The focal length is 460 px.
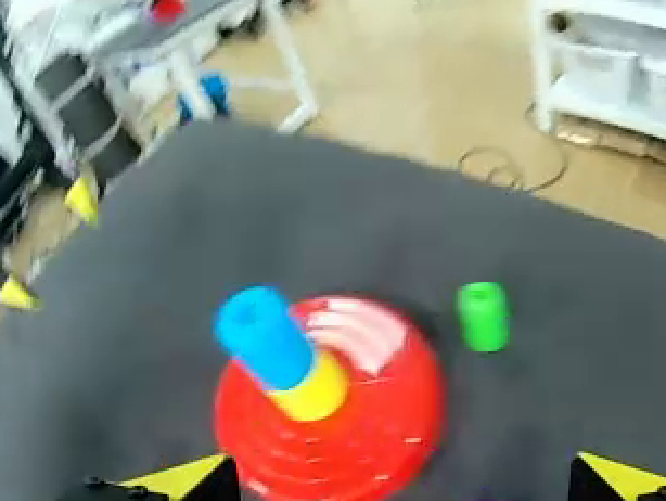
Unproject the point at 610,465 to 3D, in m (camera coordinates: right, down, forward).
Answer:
(0.061, 0.048, 0.081)

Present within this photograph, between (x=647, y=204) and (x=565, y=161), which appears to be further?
(x=565, y=161)

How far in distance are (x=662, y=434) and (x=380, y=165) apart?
0.375 meters

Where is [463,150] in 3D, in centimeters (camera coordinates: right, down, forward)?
(46.3, -37.3, 161.0)

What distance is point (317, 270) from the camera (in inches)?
16.55

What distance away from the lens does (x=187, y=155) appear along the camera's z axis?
2.189ft

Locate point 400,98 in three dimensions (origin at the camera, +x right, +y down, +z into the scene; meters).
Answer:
(0.282, -0.693, 1.993)

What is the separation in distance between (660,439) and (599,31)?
1.539 metres

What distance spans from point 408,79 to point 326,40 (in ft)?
3.211

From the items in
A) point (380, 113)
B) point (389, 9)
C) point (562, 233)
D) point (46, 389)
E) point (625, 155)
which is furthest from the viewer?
point (389, 9)

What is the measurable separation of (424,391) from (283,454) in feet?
0.346

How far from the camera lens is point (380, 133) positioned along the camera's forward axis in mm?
1847

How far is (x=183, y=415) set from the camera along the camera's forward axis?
1.205 feet

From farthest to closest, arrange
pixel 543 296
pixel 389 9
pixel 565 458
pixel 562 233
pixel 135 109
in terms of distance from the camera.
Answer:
pixel 389 9, pixel 135 109, pixel 562 233, pixel 543 296, pixel 565 458

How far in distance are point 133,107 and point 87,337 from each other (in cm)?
200.0

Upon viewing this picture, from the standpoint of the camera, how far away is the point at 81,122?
1.749m

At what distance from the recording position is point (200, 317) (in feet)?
1.422

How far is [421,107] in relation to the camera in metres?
1.886

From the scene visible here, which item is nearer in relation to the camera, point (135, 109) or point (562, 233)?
point (562, 233)

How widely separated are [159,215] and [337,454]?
427 mm

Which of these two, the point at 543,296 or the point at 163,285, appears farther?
the point at 163,285

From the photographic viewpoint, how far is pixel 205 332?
16.50 inches

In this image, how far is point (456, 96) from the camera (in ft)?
6.128
